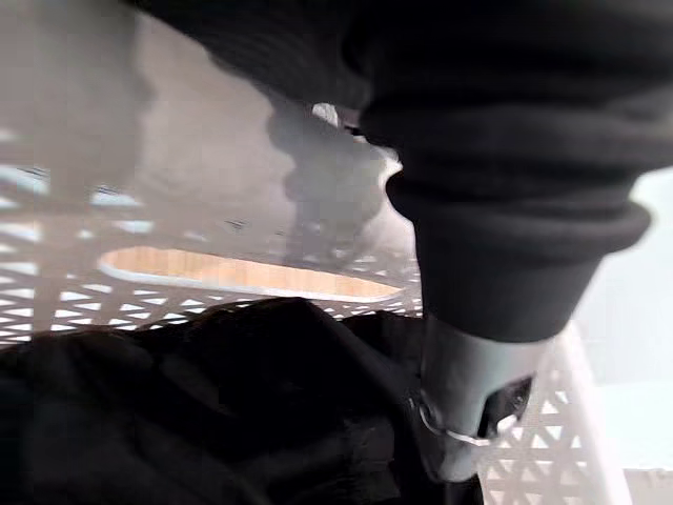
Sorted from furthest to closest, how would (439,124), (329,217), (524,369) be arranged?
(329,217) → (524,369) → (439,124)

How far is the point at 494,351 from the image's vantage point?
0.198 ft

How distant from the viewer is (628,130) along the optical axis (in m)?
0.036

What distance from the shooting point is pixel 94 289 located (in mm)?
91

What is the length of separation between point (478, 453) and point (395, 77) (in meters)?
0.079

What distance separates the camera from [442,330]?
64 millimetres

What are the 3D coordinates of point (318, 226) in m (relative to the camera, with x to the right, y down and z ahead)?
(-0.007, -0.009, 0.080)

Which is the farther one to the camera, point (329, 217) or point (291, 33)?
point (329, 217)

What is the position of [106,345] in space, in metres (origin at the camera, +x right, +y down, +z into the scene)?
(-0.088, 0.031, 0.118)

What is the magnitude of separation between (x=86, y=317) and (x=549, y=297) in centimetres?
13.1

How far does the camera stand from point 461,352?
0.207ft

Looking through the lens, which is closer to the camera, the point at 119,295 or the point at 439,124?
the point at 439,124

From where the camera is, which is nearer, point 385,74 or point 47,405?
point 385,74

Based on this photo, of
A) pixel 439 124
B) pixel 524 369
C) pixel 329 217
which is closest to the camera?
pixel 439 124

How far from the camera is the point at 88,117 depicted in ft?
0.120

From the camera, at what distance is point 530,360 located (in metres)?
0.062

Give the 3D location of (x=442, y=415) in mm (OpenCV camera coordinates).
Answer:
(22, 35, 73)

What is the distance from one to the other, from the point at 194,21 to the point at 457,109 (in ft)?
0.167

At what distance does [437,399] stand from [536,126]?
5.8 cm

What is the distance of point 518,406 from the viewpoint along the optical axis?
6.7 centimetres

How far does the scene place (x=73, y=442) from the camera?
94mm

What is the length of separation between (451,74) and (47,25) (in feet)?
0.134

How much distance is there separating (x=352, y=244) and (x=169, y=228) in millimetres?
58
